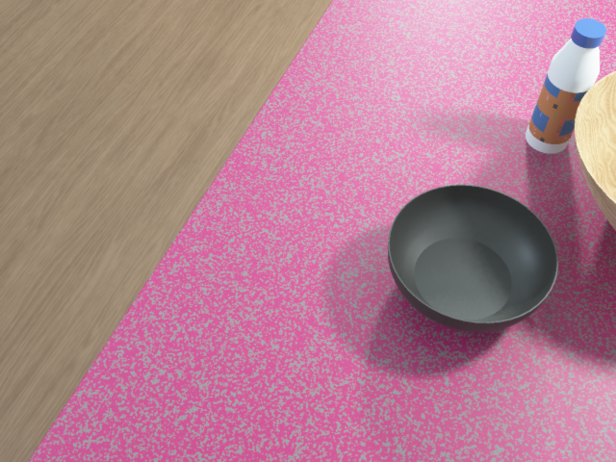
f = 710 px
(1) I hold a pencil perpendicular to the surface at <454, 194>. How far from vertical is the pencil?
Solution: 80°
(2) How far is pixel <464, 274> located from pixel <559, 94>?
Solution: 22 centimetres
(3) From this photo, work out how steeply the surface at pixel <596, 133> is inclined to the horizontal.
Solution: 58°
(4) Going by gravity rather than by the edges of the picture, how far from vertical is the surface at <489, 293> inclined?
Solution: 90°
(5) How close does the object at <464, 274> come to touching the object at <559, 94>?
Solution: 13 centimetres
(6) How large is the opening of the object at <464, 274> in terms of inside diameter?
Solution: 15 centimetres
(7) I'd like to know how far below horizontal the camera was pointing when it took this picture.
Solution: 54°
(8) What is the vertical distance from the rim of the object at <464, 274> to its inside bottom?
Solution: 5 centimetres
